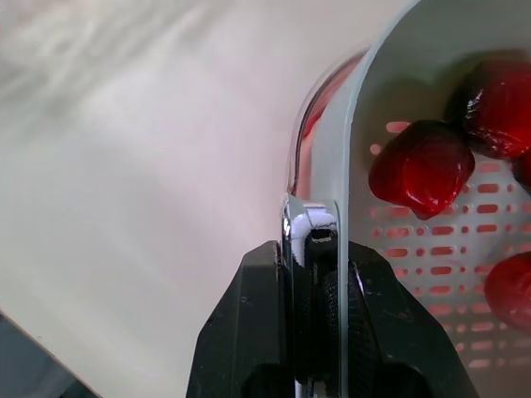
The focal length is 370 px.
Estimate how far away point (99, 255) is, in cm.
18.6
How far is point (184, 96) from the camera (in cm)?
18.3
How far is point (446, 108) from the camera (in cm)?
14.1
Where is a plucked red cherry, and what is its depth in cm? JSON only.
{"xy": [420, 170], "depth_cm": 12.8}
